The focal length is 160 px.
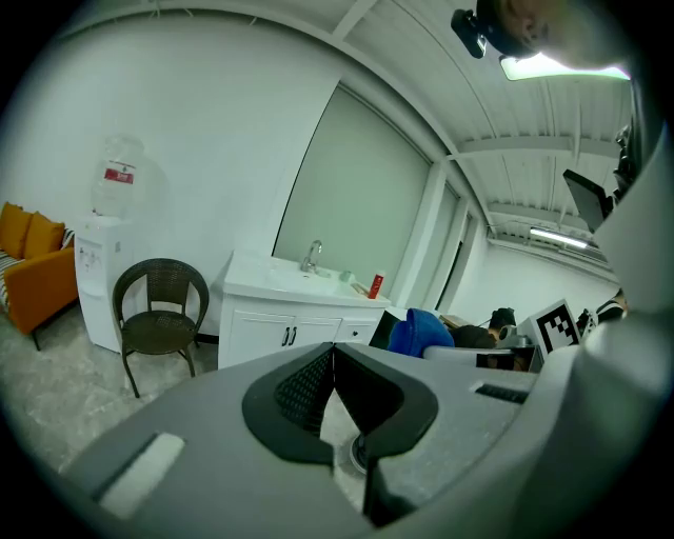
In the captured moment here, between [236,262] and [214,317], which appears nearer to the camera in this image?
[236,262]

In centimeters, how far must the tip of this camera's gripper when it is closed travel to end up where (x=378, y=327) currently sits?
134.0

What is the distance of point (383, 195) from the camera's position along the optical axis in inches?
62.04

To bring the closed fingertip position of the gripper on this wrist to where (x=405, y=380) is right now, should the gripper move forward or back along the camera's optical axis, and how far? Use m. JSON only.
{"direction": "back", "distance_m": 0.051}

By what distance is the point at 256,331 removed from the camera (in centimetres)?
68.3

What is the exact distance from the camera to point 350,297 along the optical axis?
0.91m

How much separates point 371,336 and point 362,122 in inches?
76.45

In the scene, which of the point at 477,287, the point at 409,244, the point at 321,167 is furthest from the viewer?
the point at 477,287

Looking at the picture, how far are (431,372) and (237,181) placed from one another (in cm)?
121.7

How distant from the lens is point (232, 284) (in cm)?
54.9

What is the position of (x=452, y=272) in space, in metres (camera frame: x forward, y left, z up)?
(2.873, -2.451, -0.138)

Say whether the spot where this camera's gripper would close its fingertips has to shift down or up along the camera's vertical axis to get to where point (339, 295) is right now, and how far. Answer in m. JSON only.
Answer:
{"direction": "down", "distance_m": 0.115}

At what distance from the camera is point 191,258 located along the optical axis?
0.85m

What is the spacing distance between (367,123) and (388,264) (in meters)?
1.57

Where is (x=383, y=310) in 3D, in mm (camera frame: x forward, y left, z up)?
(1063, -344, -312)

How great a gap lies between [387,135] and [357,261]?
144.3 cm

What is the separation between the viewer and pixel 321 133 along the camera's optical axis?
1.12m

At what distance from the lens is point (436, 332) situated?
6.81 inches

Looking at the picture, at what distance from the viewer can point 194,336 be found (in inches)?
25.06

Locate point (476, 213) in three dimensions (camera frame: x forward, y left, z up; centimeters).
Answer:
(249.4, -286.3, 106.0)

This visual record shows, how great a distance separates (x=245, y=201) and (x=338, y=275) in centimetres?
91.8

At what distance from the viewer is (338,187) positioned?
4.351ft

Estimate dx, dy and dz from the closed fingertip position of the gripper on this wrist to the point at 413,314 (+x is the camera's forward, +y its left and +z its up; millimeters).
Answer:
(83, -96, -11)

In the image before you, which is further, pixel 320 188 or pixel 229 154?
pixel 320 188

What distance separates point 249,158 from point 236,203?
0.32 metres

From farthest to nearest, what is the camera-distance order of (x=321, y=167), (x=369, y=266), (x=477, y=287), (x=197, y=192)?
(x=477, y=287)
(x=369, y=266)
(x=321, y=167)
(x=197, y=192)
